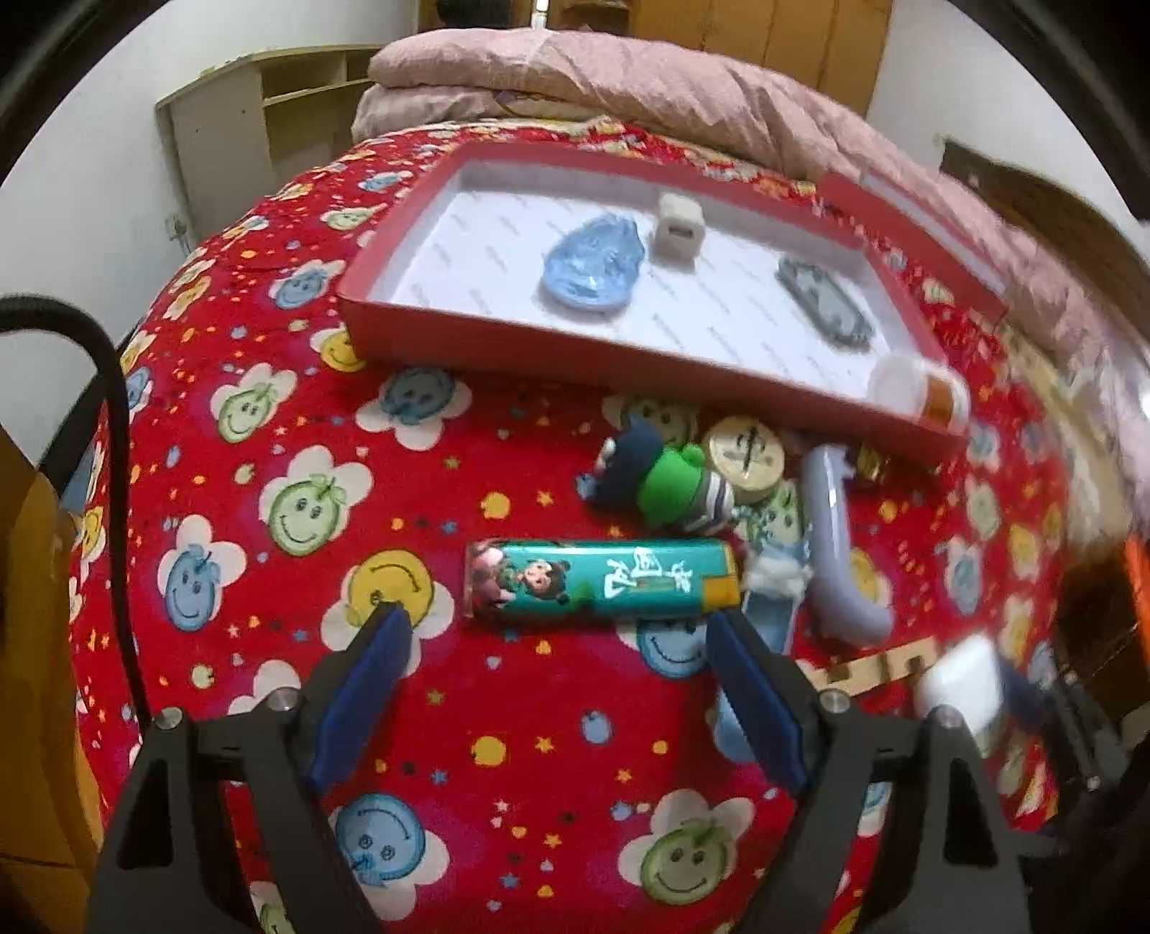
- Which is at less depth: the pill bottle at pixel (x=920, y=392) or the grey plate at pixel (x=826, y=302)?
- Closer: the pill bottle
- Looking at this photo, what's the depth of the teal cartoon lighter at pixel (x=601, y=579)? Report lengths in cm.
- About 11.8 centimeters.
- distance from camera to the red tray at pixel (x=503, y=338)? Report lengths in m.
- Its depth is about 0.134 meters.
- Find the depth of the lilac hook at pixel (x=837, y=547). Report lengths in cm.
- I'd say 12.1 centimeters.
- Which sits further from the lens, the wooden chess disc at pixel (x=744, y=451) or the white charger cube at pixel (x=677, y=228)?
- I think the white charger cube.
